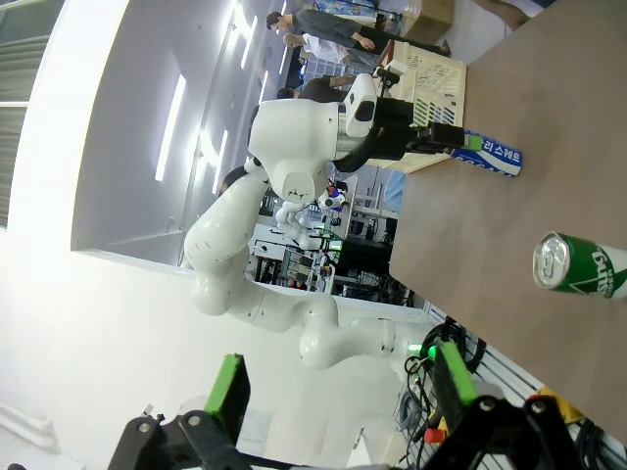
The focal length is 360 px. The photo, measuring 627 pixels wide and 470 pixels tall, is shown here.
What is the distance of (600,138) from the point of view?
0.319 meters

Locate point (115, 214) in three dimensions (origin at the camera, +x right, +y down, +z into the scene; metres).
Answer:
(-1.489, -0.208, 2.317)

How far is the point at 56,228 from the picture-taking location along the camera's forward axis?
5.731 feet

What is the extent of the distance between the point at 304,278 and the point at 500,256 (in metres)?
3.250

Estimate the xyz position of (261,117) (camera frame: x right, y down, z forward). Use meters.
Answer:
(-0.078, -0.173, 0.463)

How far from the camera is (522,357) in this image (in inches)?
16.48

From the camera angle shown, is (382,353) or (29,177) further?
(29,177)

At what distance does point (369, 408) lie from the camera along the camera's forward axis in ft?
6.675

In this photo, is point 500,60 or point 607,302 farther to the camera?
point 500,60

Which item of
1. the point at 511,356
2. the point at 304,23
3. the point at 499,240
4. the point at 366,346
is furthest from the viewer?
the point at 304,23

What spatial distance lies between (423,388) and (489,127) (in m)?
0.664

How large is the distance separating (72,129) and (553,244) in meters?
2.295

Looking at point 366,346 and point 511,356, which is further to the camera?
point 366,346

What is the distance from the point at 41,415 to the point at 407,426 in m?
2.669

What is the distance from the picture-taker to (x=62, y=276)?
1782mm

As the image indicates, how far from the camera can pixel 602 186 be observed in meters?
0.316

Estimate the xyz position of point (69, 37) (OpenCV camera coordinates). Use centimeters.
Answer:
(-158.3, -130.9, 158.5)

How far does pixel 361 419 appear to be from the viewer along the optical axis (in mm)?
2046

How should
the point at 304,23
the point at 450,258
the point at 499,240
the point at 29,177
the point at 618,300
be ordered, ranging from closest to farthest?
1. the point at 618,300
2. the point at 499,240
3. the point at 450,258
4. the point at 29,177
5. the point at 304,23

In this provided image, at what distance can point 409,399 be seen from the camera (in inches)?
39.75

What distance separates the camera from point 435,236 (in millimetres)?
825

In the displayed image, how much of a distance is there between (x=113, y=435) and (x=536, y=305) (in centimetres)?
263.6

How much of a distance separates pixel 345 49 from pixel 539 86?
3.010 metres
